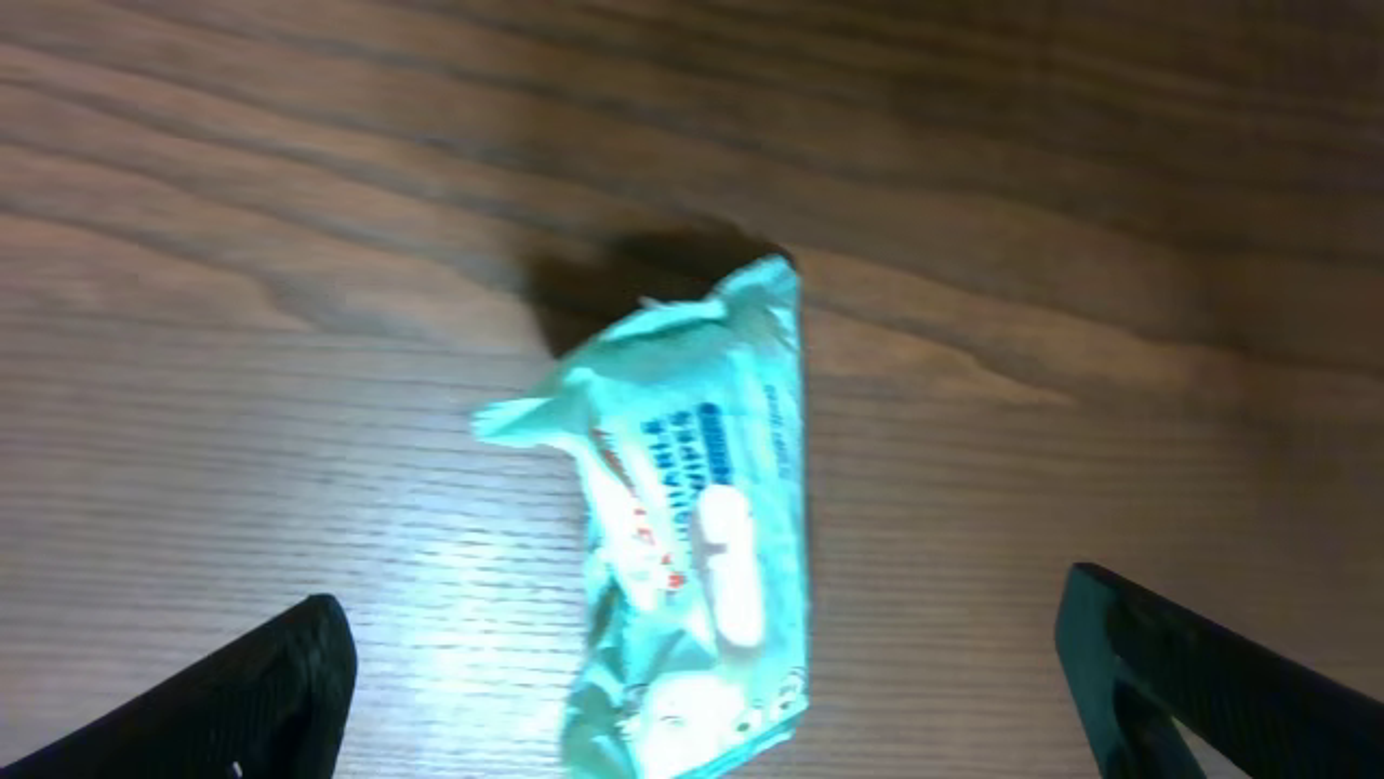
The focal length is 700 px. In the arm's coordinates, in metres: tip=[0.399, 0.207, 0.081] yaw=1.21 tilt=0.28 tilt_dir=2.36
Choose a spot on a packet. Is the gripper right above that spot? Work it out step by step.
Packet: pixel (664, 403)
Where the gripper would land: (647, 461)
Offset right in the image ≈ 0.001 m
Offset up in the image ≈ 0.024 m
Image right, in the arm's axes = (cos(yaw), sin(yaw)) = (cos(1.21), sin(1.21)) = (0.353, 0.936)
Image up, in the arm's axes = (-sin(yaw), cos(yaw)) = (-0.936, 0.353)
Move = offset right * image right + offset up * image up = 0.001 * (0.353, 0.936) + 0.024 * (-0.936, 0.353) = (-0.022, 0.009) m
Target = tip + move = (0.399, 0.207) + (-0.022, 0.009) = (0.377, 0.216) m
Distance to move = sqrt((-0.022)^2 + 0.009^2) = 0.024 m
Lined up (within 0.02 m)? 0.024 >= 0.02, so no
